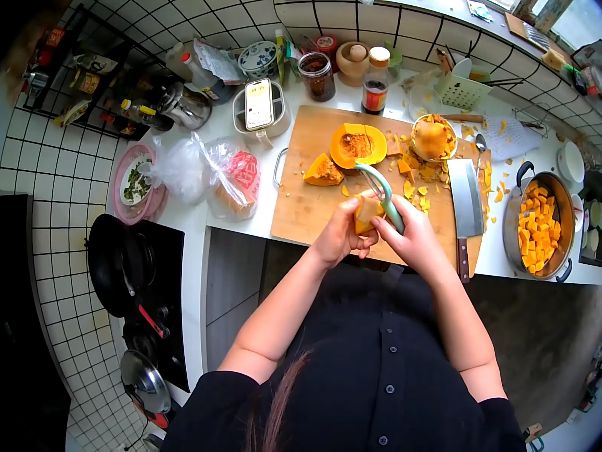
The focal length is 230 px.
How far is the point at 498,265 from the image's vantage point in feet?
1.562

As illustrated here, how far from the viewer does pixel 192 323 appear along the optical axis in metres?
0.686

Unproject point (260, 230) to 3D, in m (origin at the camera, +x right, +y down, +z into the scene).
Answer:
(-0.111, 0.012, 0.621)

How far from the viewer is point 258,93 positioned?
1.730 feet

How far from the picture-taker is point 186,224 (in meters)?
0.684

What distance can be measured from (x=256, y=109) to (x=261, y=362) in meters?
0.555

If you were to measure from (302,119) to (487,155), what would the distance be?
0.527 meters

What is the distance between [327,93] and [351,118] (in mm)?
100

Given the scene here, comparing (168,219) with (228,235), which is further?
(228,235)

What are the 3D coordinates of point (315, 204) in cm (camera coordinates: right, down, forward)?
(3.6, -5.2, 57.0)

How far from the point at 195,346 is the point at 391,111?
0.980m

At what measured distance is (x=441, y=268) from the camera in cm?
26.6

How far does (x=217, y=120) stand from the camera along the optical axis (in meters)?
0.655

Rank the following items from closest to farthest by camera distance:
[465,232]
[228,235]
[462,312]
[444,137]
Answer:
[462,312]
[444,137]
[465,232]
[228,235]

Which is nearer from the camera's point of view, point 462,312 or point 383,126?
point 462,312

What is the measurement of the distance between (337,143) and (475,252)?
45.5 cm

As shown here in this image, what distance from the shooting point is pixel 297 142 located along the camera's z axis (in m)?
0.571

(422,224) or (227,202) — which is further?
(227,202)

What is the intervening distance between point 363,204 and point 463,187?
0.377 meters

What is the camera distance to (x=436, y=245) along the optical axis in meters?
0.272

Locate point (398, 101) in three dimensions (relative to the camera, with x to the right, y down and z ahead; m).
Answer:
(0.267, -0.348, 0.537)

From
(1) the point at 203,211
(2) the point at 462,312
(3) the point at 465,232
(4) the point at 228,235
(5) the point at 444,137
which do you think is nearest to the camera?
(2) the point at 462,312

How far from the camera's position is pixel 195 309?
26.85 inches
